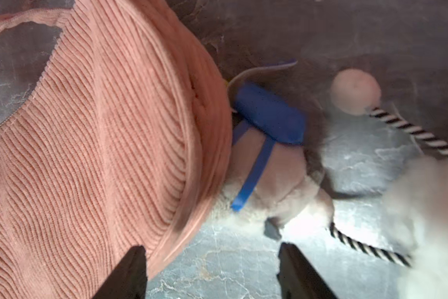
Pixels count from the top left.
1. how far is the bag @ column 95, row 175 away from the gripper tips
Around 94 millimeters to the bag @ column 95, row 175.
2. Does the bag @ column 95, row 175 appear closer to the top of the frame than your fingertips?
Yes.
